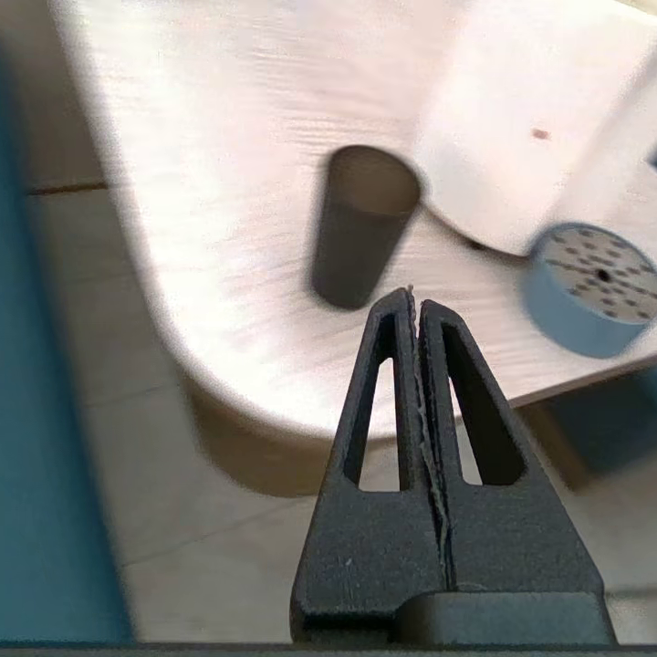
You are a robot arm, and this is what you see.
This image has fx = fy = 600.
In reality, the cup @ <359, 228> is 66 millimetres wide.
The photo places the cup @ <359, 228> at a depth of 424 millimetres.
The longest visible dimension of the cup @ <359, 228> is 129 millimetres.
